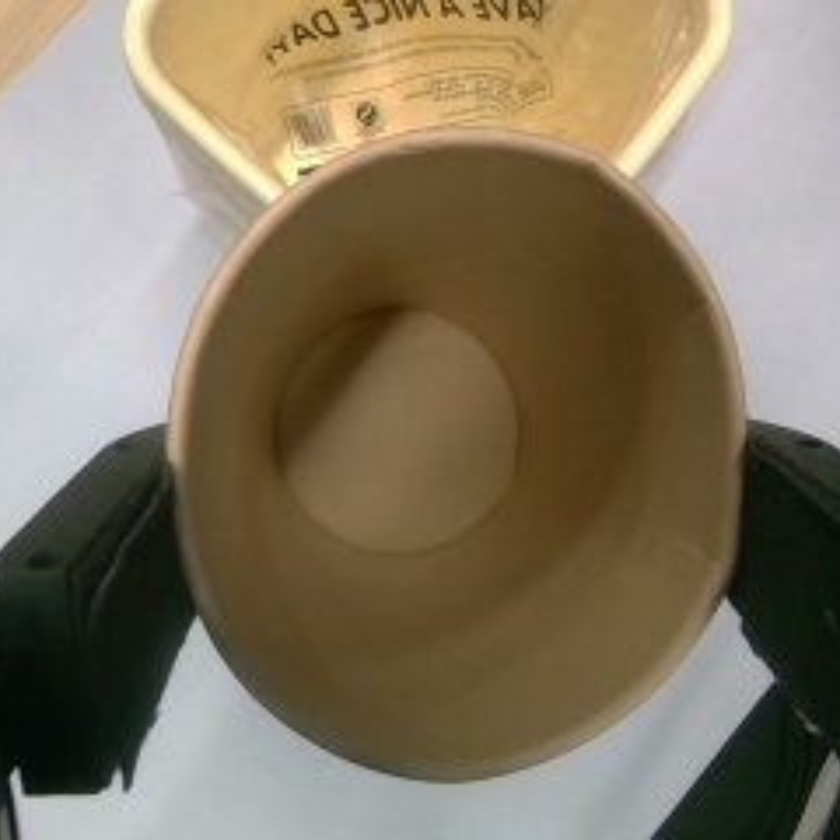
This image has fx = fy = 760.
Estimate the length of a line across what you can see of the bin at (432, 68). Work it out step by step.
Physical size ≈ 17.3 cm
Edge pixels: (148, 103), (691, 103)
Size in pixels = 691 − 148 = 543 px
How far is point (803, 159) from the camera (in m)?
0.40
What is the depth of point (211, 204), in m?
0.29
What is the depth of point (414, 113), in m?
0.37
